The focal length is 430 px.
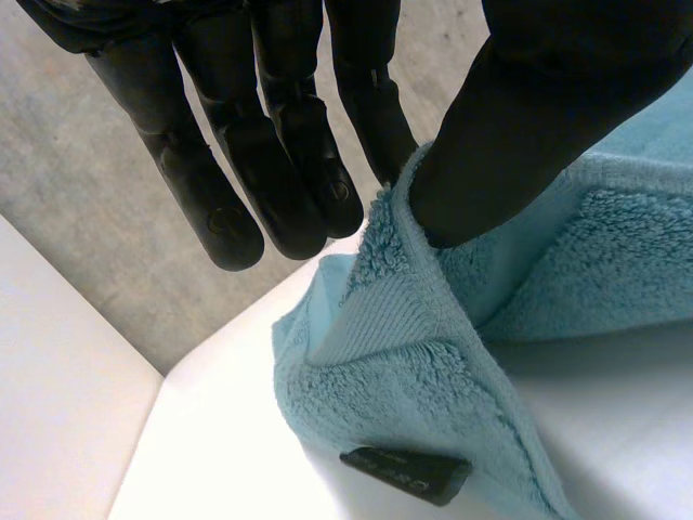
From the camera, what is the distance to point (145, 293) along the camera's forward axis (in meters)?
0.623

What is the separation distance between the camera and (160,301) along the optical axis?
0.631 meters

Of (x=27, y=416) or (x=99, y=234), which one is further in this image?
(x=99, y=234)

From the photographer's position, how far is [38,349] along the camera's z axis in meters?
0.454

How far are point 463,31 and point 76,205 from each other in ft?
2.036

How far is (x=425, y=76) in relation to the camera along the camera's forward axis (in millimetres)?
648

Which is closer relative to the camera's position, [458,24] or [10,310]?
[10,310]

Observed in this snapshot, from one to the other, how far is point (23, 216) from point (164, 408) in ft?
1.076

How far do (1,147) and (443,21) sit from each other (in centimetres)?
64.0

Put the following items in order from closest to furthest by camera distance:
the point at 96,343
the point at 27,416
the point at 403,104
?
the point at 27,416 < the point at 96,343 < the point at 403,104

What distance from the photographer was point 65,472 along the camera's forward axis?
0.380 m

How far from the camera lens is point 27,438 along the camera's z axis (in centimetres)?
37.3

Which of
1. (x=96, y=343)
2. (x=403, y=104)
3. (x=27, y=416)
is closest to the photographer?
(x=27, y=416)

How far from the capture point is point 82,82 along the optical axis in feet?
1.823

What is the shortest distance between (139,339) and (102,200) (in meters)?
0.209

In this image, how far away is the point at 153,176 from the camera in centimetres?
59.5

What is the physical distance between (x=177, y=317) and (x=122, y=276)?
0.097 metres

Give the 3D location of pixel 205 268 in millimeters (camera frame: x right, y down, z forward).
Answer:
(-213, 7, 634)

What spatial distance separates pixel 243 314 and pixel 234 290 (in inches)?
1.53

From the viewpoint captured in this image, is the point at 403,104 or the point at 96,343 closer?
the point at 96,343

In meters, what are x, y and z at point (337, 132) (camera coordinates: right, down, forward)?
(-0.015, -0.196, 0.635)

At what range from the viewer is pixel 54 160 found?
0.566 m

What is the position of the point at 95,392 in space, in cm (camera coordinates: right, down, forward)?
(-28.9, 14.8, 48.4)
